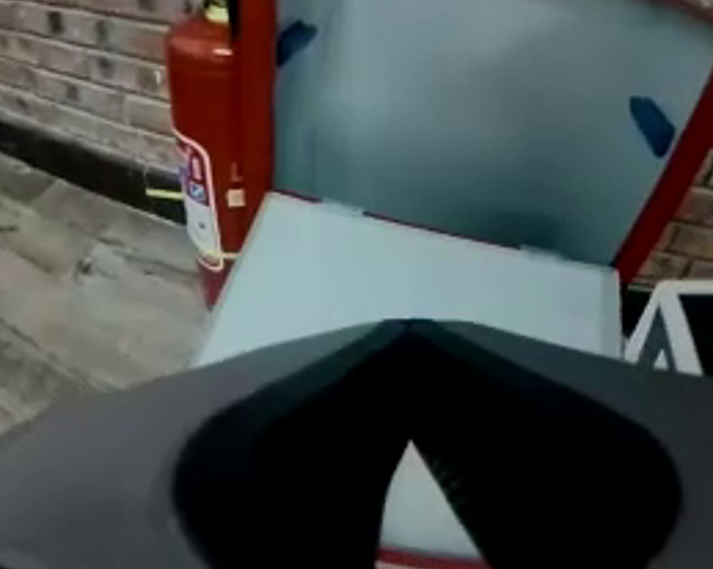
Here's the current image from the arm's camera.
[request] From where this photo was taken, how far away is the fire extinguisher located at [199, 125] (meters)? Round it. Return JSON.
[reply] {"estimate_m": 0.36}
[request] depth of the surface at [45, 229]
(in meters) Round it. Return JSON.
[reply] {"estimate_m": 0.65}
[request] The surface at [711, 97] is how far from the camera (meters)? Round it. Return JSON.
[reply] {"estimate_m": 0.19}
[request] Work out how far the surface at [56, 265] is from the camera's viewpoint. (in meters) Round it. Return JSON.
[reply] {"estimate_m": 0.62}
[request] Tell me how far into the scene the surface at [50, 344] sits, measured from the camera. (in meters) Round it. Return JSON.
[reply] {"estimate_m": 0.55}
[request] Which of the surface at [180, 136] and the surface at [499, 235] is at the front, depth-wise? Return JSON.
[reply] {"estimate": "surface at [180, 136]"}
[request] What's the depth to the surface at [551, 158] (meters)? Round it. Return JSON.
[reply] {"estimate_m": 0.43}
